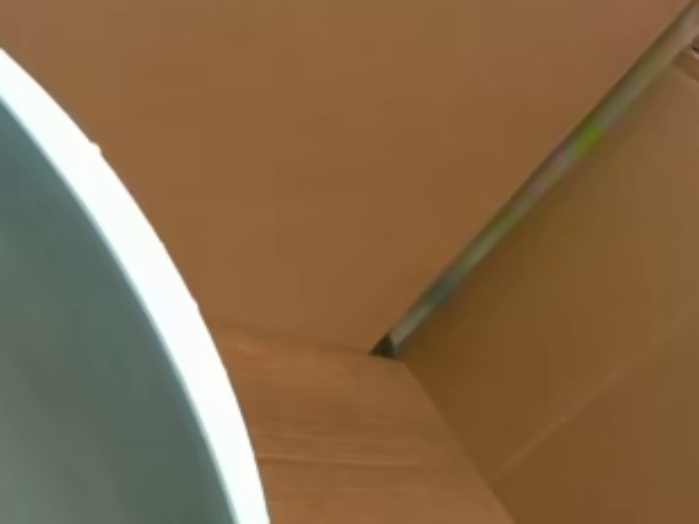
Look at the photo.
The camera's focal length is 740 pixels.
### Which is nearer to us in this shot, the surface at column 368, row 141 or the surface at column 66, row 400?
surface at column 66, row 400

### Which of these is closer to the viewer: the surface at column 64, row 486 or the cardboard wall located at column 627, row 250?
surface at column 64, row 486

### Could you check if the surface at column 539, row 393 is closer to the camera than 40 centimeters?
no

### Depth to the surface at column 464, row 522, please. Answer in centimetres.
70.5

### Along the viewing direction, how far away is the surface at column 173, row 443, in centimetres?
9.9

### Measure the straight-line distance from the cardboard wall located at column 627, row 250 to the surface at column 173, row 443. Answer in centimetres.
72.7

### Find the distance between the surface at column 66, row 320 and the camera. Answer in centimetres.
10.2

